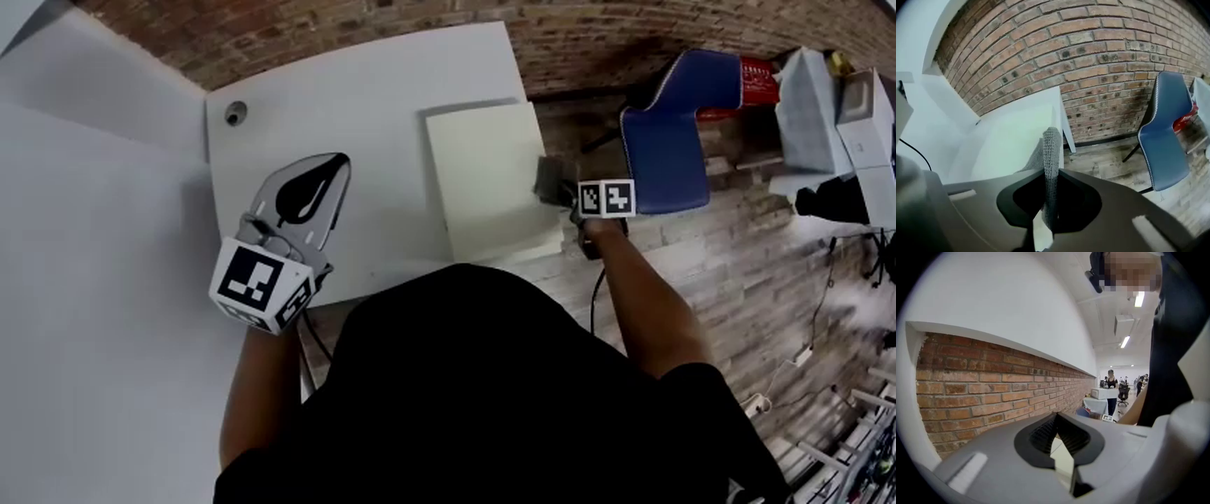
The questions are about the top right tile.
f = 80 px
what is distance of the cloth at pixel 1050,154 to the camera ~3.6 inches.
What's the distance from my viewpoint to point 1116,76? ~14.9 inches.
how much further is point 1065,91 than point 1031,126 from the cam ~11.0 inches.
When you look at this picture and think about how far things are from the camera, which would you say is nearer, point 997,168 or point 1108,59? Point 997,168.
